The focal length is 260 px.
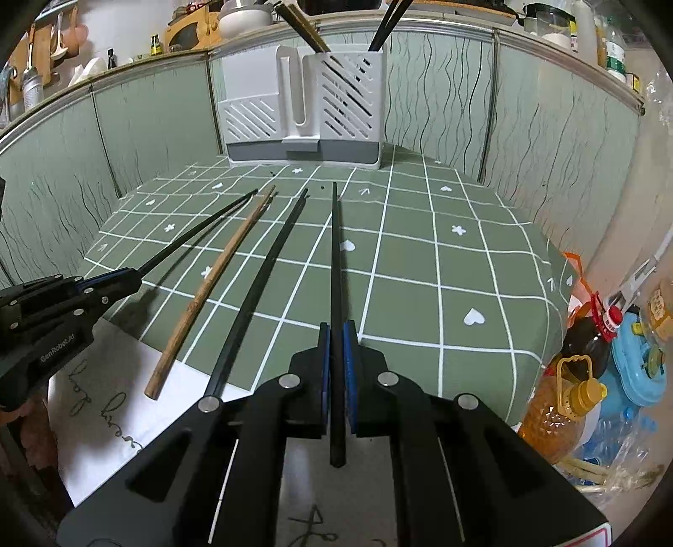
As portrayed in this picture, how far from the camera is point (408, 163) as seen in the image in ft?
1.161

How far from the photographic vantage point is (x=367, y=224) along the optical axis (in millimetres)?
226

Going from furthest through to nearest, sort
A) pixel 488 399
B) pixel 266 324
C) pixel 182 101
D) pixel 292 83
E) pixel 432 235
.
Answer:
pixel 182 101, pixel 292 83, pixel 432 235, pixel 266 324, pixel 488 399

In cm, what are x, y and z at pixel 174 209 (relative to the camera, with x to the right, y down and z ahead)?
(-19.8, -7.4, 27.2)

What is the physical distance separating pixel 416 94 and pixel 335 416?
2.137ft

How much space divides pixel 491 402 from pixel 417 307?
77 mm

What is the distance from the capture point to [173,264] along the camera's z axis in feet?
0.644

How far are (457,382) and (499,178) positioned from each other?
58.8 centimetres

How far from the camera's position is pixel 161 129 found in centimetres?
60.8

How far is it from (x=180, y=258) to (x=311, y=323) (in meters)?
0.138

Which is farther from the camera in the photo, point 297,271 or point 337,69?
point 337,69

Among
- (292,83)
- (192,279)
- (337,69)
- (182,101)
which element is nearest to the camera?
(192,279)

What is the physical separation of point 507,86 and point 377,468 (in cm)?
66.6

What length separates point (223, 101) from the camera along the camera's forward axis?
29.6 centimetres

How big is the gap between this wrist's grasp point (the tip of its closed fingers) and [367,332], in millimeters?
26

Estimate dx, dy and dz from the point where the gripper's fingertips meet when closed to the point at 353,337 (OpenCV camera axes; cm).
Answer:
(0.7, -0.7, -2.1)

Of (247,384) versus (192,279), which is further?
(192,279)

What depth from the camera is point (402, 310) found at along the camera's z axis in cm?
15.8

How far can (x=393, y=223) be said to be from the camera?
0.227 m

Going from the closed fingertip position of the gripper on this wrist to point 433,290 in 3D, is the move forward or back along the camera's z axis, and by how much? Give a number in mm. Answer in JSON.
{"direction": "forward", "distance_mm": 40}

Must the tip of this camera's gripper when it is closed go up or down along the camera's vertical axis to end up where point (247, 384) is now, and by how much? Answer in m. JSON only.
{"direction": "down", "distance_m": 0.026}

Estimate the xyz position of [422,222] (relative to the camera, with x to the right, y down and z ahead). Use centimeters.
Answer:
(8.3, -4.4, 22.9)

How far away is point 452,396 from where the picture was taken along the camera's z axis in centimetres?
11.3

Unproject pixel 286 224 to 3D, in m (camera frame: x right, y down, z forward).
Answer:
(-0.042, -0.039, 0.227)

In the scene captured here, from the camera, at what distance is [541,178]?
447 mm

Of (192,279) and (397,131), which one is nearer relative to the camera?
(192,279)
